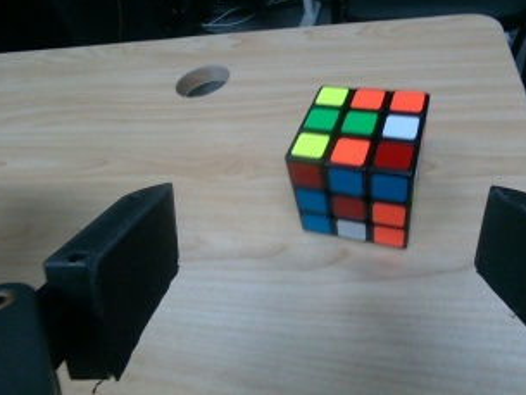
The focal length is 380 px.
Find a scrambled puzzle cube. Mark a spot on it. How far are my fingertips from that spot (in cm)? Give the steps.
Where the fingertips would meet: at (318, 209), depth: about 11.2 cm
Scrambled puzzle cube: at (352, 157), depth: about 15.8 cm
Ahead = object depth - fingertip depth = 15.8 - 11.2 = 4.6 cm
Right of the fingertips: about 1.8 cm
Down from the fingertips: about -1.9 cm
Straight-line distance = sqrt(ahead^2 + right^2 + down^2) = sqrt(4.6^2 + 1.8^2 + (-1.9)^2) = 5.3 cm
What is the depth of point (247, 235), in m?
0.211
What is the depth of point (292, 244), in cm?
20.3
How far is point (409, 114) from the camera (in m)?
0.168
